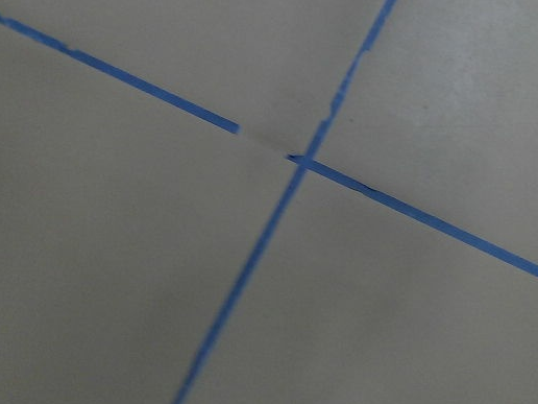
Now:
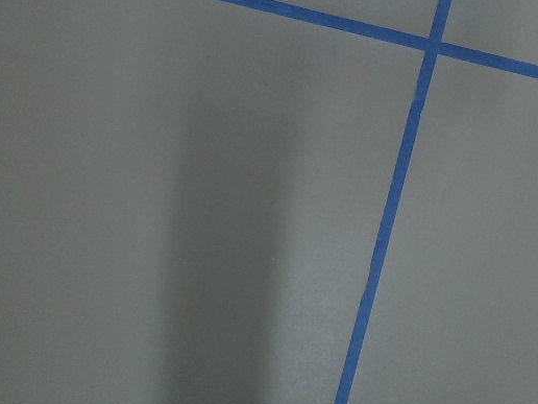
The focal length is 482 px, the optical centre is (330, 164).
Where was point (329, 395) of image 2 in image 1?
out of view
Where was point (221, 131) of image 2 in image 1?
[515, 390]
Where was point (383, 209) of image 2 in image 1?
out of view
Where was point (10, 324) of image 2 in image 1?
out of view
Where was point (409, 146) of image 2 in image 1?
out of view
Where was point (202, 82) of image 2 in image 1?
[503, 341]
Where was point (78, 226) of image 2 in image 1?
out of view
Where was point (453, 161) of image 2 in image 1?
out of view
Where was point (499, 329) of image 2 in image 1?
out of view
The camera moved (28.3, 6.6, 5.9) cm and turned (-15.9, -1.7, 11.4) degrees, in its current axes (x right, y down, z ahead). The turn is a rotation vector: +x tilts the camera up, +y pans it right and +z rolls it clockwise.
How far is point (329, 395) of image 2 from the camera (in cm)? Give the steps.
Match in image 1: out of view, so can't triangulate
Depth by eye ~ 39.1 cm
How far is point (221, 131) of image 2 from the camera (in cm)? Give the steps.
Match in image 1: (515, 390)
Lens distortion: small
Corrected for the turn = (515, 390) rotated by (15.9, 1.7, -11.4) degrees = (543, 206)
Shift in x = 543 - 221 = 322 px
Pixels from centre = 543 - 330 = 213 px
Depth = (focal length * move right - pixels from centre * move ahead) / shift = (482 * 28.3 - 213 * 5.9) / 322 = (13640.6 - 1256.7) / 322 = 12383.9 / 322 = 38.5 cm
